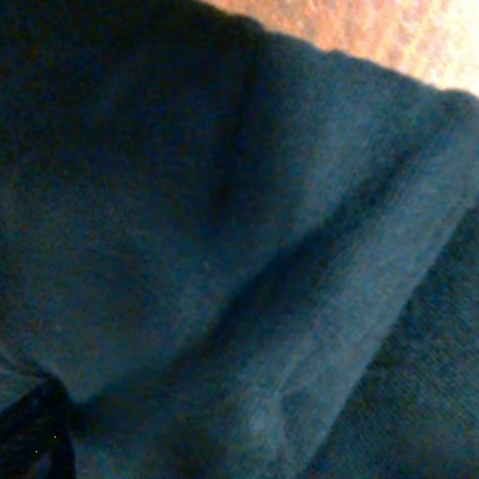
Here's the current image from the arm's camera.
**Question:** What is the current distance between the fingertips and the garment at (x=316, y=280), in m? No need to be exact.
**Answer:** About 0.04 meters.

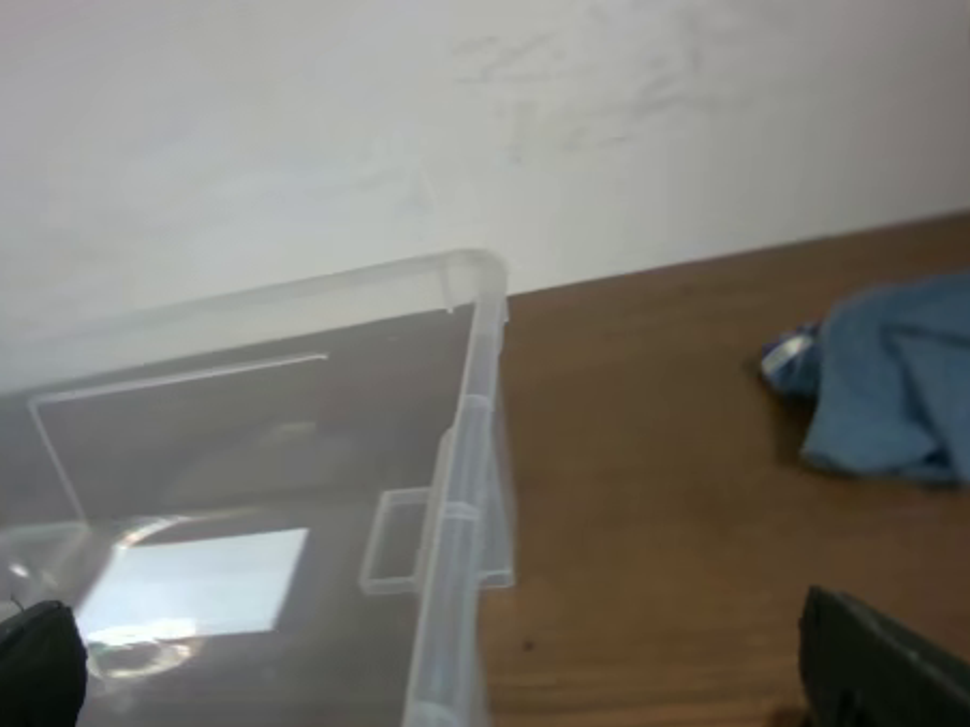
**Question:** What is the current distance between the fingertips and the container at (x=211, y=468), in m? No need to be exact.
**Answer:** About 0.35 meters.

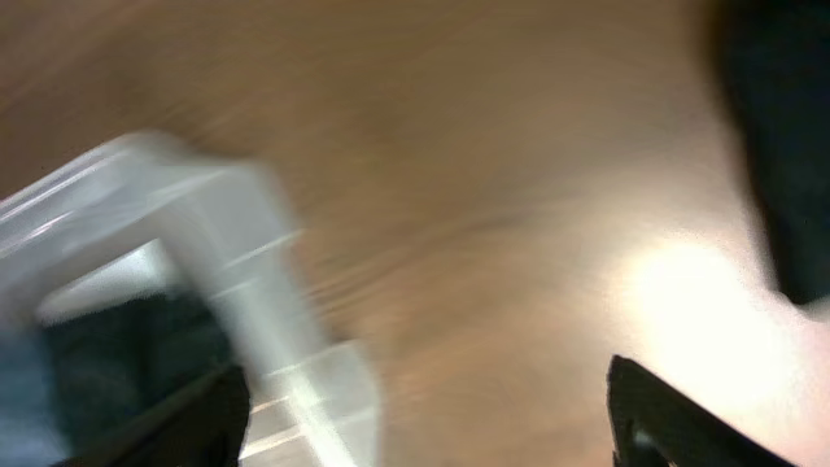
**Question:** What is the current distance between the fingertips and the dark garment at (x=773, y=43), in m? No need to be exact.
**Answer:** About 0.35 meters.

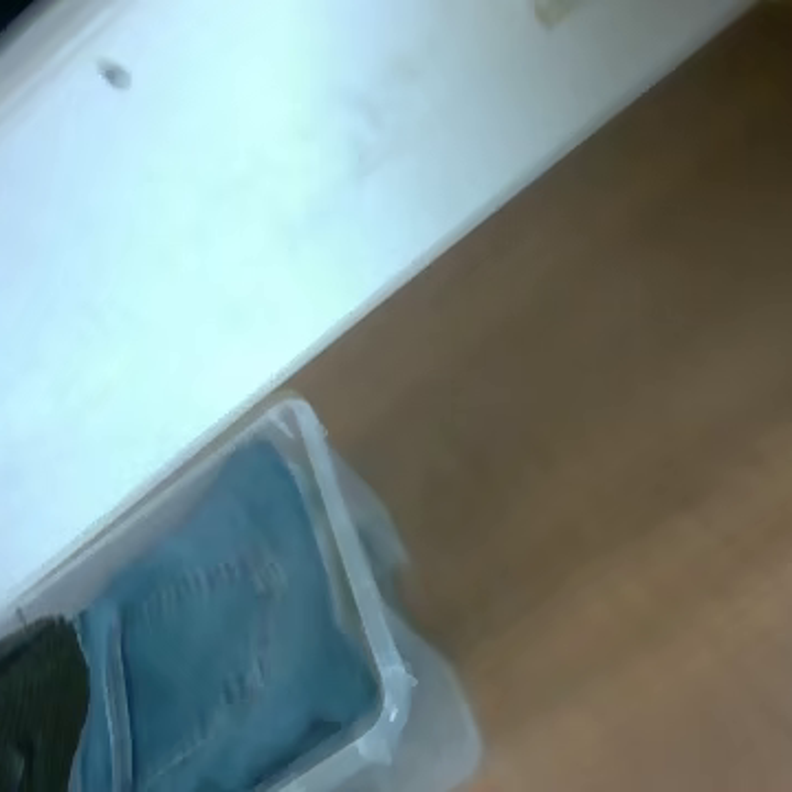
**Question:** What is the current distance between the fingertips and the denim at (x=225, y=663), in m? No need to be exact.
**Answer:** About 0.40 meters.

